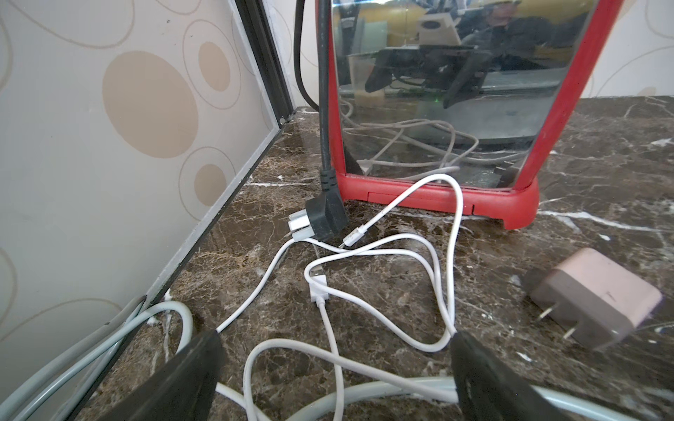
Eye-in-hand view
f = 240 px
Checking: how far is the spot at (x=312, y=283) from my camera right now? Use a full sentence.

From where the picture was taken, the spot at (x=312, y=283) is about 18.8 cm away.

Please report the distance between the lens and the pinkish charger brick at (x=591, y=299). Use a full sentence.

The pinkish charger brick at (x=591, y=299) has a depth from the camera of 13.8 cm.

I need to know which is nearer the camera, the spot at (x=581, y=147) or the spot at (x=357, y=248). Use a full sentence.

Weighing the spot at (x=581, y=147) against the spot at (x=357, y=248) for camera distance, the nearer is the spot at (x=357, y=248).

What's the spatial distance between the spot at (x=357, y=248) and the pinkish charger brick at (x=591, y=299)? Use a full sentence.

The spot at (x=357, y=248) and the pinkish charger brick at (x=591, y=299) are 15.1 cm apart.

Which is closest to the camera between the spot at (x=593, y=225) and the spot at (x=160, y=30)? Use a full sentence.

Comparing the spot at (x=593, y=225) with the spot at (x=160, y=30), the nearer to the camera is the spot at (x=593, y=225).

Nearer to camera: the spot at (x=275, y=123), or the spot at (x=409, y=269)? Use a full sentence.

Between the spot at (x=275, y=123) and the spot at (x=409, y=269), the one more in the foreground is the spot at (x=409, y=269).

